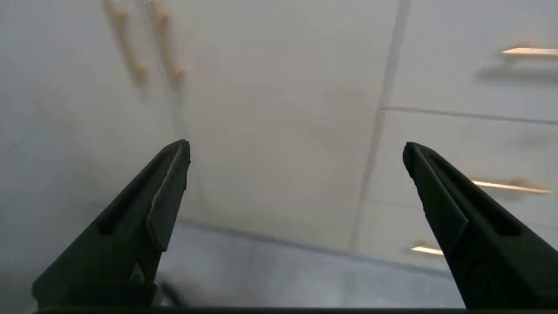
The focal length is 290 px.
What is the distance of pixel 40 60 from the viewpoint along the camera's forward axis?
52.8cm

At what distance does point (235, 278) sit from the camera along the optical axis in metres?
0.769

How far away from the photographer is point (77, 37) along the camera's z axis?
1.557 feet

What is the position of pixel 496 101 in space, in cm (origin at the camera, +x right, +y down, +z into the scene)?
(29.2, -7.3, 38.0)

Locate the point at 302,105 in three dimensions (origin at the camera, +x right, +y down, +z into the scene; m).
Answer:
(0.038, -0.081, 0.456)

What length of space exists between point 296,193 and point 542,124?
1.317 feet

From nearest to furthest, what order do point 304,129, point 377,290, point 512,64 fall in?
point 512,64 < point 304,129 < point 377,290

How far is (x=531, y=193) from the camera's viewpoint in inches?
17.52

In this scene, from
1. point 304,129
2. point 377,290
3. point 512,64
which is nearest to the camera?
point 512,64

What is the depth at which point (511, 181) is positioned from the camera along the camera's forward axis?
45.5 centimetres

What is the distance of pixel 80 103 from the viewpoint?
58.3 cm

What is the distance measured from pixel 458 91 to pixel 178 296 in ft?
2.586

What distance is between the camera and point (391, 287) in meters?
0.716

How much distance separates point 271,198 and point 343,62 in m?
0.340

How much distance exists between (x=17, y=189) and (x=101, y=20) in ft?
1.728

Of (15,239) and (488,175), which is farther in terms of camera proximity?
(15,239)

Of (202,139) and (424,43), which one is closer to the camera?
(424,43)

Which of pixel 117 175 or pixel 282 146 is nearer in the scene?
pixel 282 146

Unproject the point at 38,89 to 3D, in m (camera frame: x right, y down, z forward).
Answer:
(-0.490, -0.136, 0.582)

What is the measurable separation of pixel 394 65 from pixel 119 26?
0.411 metres

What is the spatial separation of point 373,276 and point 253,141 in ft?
1.607

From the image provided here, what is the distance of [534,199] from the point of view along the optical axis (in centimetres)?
46.9

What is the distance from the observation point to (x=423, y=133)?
437 mm
